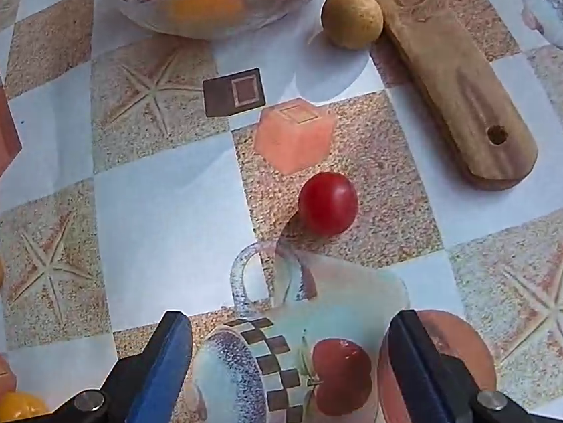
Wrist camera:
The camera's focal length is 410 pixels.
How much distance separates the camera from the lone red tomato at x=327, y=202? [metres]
0.128 metres
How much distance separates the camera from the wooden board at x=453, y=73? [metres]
0.141 metres
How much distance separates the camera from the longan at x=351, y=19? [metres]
0.143 metres
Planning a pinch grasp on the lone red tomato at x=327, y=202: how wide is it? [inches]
0.7 inches
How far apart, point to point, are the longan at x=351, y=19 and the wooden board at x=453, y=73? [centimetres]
4.4 centimetres
